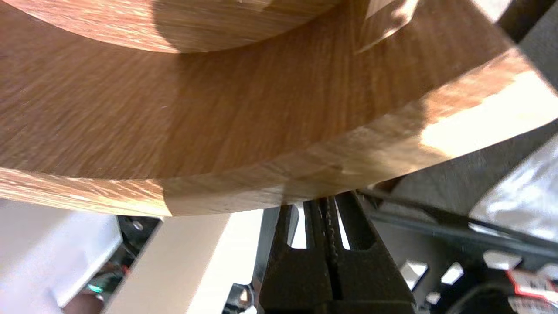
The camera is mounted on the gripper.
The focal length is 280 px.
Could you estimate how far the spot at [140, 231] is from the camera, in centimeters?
The spot at [140, 231] sits about 30.0 centimeters away.
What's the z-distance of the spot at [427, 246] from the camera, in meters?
About 0.260 meters from the camera.
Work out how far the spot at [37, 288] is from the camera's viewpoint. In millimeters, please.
It's roughly 184 millimeters from the lens.
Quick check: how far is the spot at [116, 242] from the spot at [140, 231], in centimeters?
About 3.2 centimeters apart.
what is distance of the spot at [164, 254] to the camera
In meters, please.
Roughly 0.191 meters from the viewpoint.
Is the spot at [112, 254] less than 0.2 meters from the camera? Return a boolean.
false
